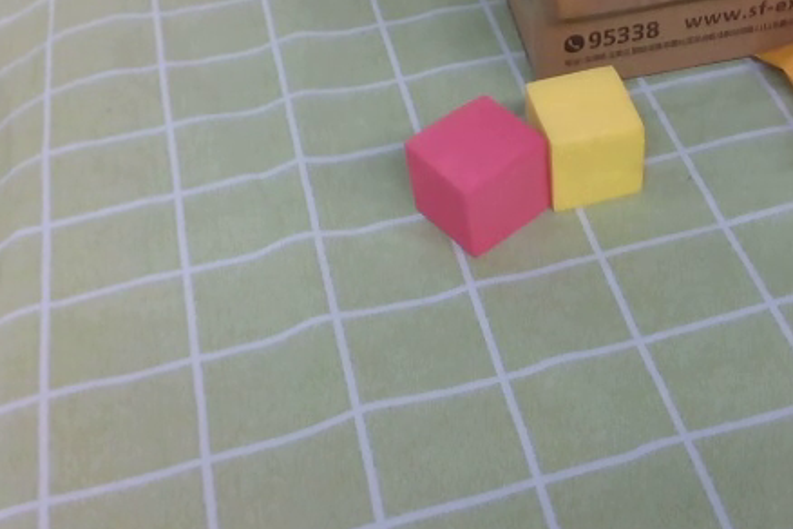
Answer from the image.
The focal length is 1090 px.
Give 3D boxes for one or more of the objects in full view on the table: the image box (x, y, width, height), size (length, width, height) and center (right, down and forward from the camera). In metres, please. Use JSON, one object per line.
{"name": "pink cube", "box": [406, 96, 144, 161], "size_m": [0.041, 0.037, 0.039], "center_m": [0.031, -0.030, 0.407]}
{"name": "yellow cube", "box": [527, 67, 118, 143], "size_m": [0.038, 0.035, 0.038], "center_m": [0.072, -0.046, 0.414]}

